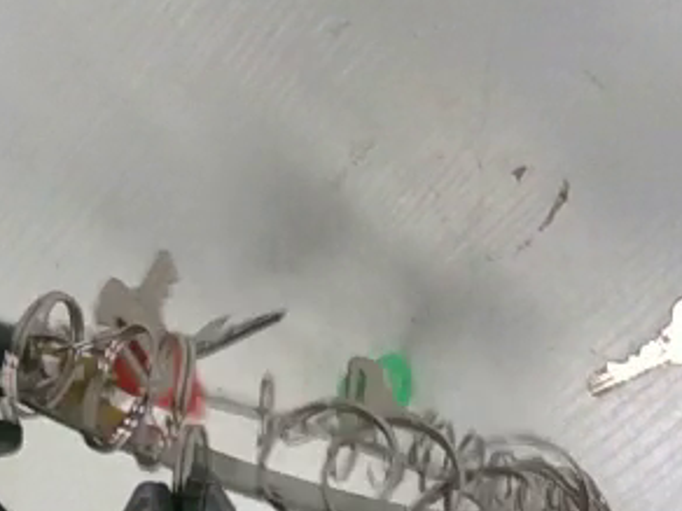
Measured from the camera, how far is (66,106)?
0.377m

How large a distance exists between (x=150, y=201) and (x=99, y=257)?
3.0cm

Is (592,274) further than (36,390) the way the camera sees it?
Yes

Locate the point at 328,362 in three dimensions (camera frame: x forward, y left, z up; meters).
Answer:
(0.364, 0.005, -0.039)

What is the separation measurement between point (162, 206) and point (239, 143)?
37 mm

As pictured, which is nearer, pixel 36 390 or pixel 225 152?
pixel 36 390

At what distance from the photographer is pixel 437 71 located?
1.157 ft

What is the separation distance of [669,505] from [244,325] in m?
0.155

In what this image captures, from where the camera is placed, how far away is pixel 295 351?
36.6 centimetres

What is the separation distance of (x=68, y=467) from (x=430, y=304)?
0.155 m

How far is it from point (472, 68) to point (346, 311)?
0.298 feet

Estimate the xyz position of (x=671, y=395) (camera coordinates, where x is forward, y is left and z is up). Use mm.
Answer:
(345, -106, -47)

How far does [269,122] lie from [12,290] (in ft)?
0.396

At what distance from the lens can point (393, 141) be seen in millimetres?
356

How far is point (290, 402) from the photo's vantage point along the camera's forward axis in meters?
0.367

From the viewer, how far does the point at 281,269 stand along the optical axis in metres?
0.365

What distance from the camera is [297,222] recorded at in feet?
1.191

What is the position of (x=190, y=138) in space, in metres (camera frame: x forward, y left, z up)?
(0.369, 0.055, 0.042)

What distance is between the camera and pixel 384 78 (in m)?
0.356

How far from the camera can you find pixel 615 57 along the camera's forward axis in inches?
13.51
